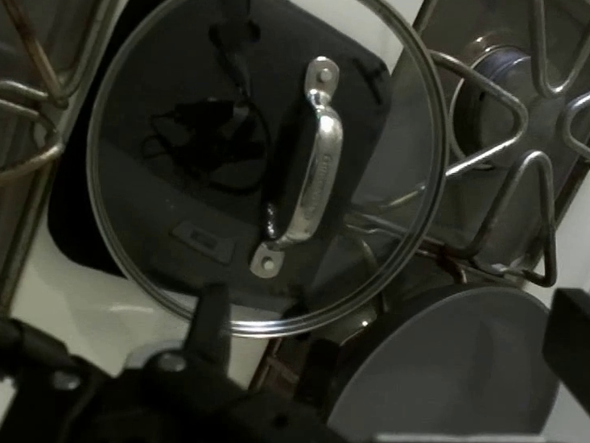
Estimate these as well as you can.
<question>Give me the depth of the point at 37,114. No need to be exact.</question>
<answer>11 inches</answer>
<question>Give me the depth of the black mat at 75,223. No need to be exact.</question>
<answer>12 inches</answer>
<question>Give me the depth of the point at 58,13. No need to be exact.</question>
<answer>11 inches</answer>
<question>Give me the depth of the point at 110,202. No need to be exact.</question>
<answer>11 inches</answer>
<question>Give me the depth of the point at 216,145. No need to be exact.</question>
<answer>12 inches</answer>
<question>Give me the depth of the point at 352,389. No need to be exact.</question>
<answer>14 inches</answer>
